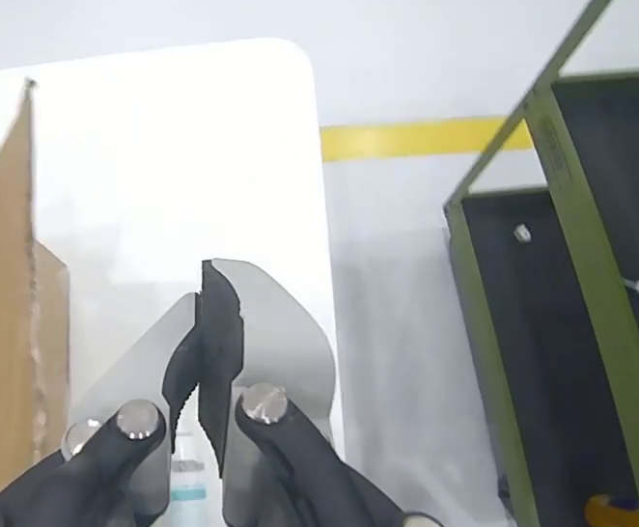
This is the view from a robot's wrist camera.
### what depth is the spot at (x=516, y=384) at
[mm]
The spot at (x=516, y=384) sits about 920 millimetres away.

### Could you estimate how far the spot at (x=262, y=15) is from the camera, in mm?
1350 millimetres.

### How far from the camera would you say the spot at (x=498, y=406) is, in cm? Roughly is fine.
The spot at (x=498, y=406) sits about 89 centimetres away.

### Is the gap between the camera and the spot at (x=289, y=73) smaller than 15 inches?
No

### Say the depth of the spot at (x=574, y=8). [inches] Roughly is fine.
It's roughly 57 inches from the lens.

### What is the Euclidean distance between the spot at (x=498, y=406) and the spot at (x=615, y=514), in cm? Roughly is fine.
Looks like 24 centimetres.

